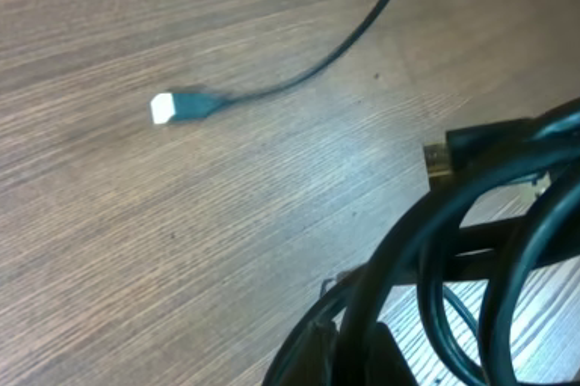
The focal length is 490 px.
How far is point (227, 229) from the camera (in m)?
0.36
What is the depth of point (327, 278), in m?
0.40
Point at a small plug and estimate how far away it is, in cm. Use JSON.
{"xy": [178, 106], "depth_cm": 35.3}
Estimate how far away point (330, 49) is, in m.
0.44
